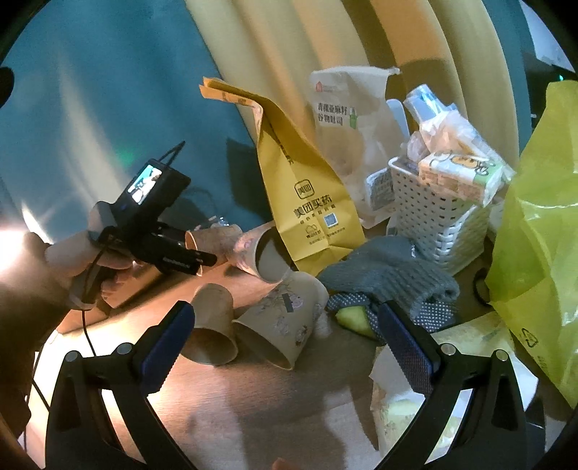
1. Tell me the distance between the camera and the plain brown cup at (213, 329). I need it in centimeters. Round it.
20 centimeters
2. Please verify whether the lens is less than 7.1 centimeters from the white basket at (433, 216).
nope
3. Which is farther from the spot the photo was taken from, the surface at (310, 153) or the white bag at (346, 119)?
the white bag at (346, 119)
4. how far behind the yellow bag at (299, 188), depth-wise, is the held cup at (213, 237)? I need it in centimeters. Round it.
12 centimeters
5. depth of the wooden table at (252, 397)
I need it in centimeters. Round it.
18 centimeters
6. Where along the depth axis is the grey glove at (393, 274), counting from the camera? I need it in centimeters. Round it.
16 centimeters
